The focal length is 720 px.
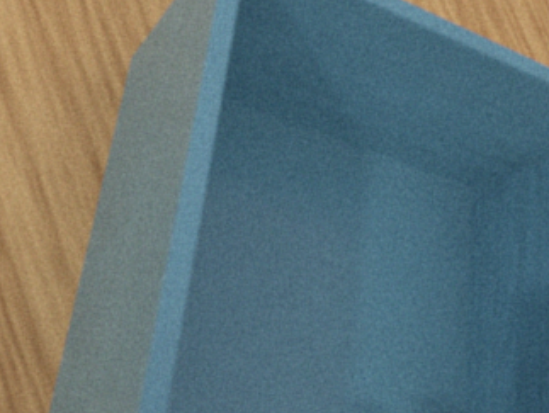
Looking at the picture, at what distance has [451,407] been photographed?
0.215 m

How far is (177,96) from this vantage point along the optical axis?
139 millimetres

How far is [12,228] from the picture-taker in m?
0.171

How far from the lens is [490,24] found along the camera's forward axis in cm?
26.8

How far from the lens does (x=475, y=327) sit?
222 mm

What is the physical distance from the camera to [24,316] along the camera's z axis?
16.7cm

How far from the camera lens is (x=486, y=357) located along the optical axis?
0.214 meters
